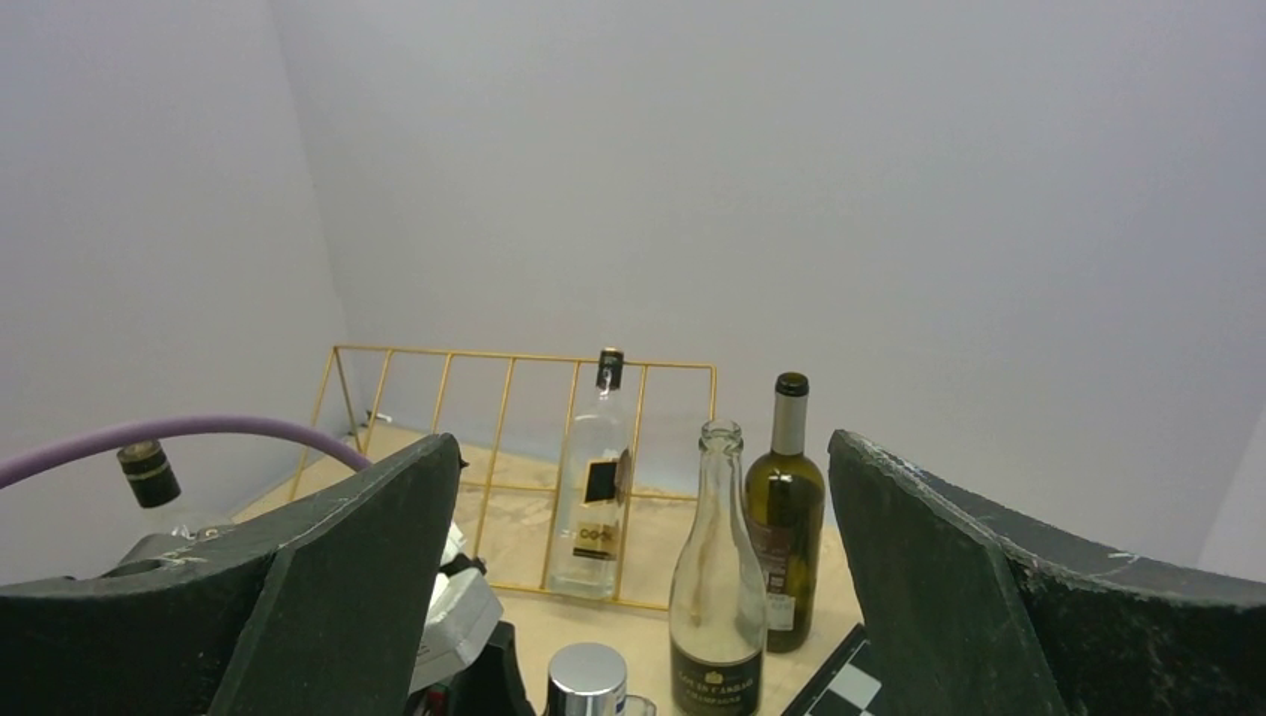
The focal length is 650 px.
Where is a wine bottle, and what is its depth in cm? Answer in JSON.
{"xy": [718, 582], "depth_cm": 49.5}
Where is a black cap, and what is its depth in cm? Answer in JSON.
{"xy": [793, 384], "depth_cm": 54.2}
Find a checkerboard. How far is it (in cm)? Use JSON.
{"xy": [854, 682], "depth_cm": 58.9}
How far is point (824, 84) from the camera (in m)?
0.670
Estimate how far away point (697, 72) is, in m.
0.714
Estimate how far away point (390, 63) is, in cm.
86.2
